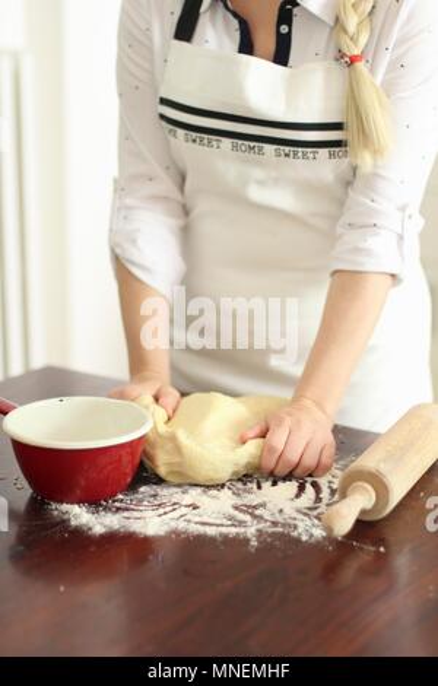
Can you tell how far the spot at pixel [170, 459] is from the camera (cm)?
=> 167.3 cm
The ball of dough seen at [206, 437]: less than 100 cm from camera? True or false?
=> False
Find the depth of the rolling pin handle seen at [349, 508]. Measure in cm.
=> 150.9 cm
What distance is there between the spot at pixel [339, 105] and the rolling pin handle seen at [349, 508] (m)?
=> 0.643 m
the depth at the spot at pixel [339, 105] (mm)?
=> 1921 mm
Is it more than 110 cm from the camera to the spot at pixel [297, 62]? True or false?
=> True
